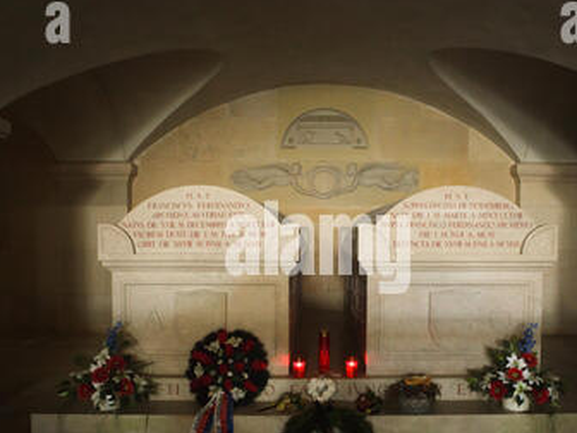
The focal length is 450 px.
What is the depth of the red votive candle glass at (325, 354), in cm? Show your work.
Edges: (324, 329), (324, 373)
Real span ≈ 40.7 cm
Span in the image = 373 - 329 = 44 px
Depth = focal length · real span / span in the image = 450 · 40.7 / 44 = 416.2 cm
